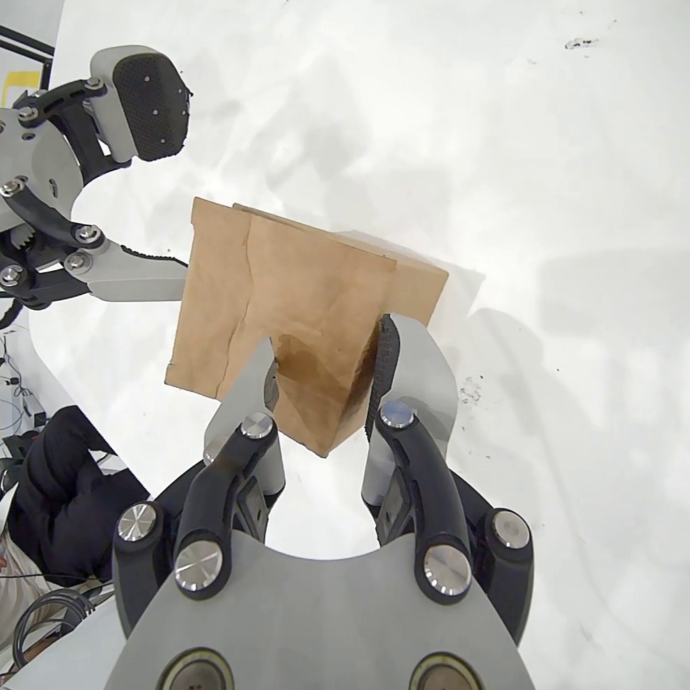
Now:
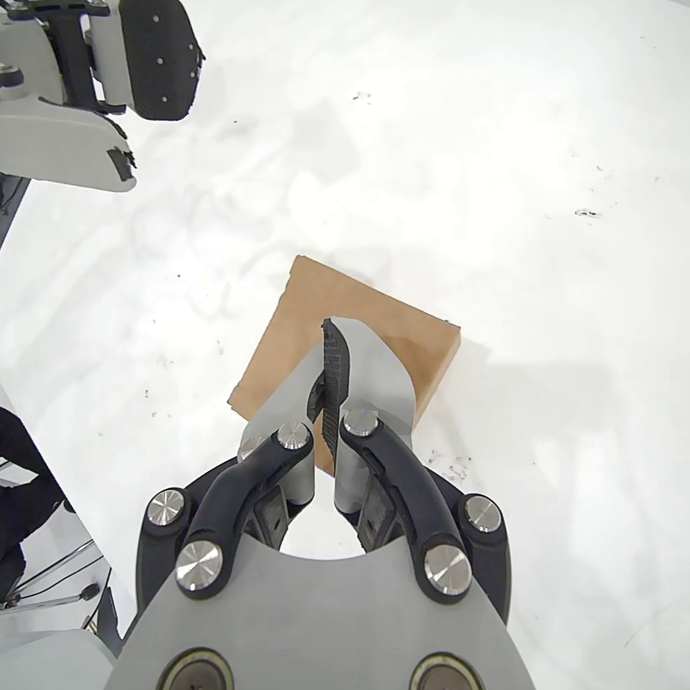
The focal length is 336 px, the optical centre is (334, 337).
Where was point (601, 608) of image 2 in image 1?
[662, 526]
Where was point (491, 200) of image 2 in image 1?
[460, 65]
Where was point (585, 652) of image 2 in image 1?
[648, 577]
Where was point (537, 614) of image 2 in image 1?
[584, 538]
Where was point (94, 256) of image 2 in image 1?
hidden
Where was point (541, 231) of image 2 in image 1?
[526, 84]
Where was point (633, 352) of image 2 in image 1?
[670, 209]
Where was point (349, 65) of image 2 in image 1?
out of view
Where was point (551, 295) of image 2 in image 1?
[552, 162]
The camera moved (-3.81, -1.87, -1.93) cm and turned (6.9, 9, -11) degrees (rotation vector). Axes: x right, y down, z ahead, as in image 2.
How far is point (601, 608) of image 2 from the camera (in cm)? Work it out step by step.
Match in image 1: (662, 526)
Lens distortion: too large to triangulate
Depth: about 15.8 cm
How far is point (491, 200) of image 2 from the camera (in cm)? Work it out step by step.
Match in image 1: (460, 65)
Lens distortion: too large to triangulate
Depth: about 20.1 cm
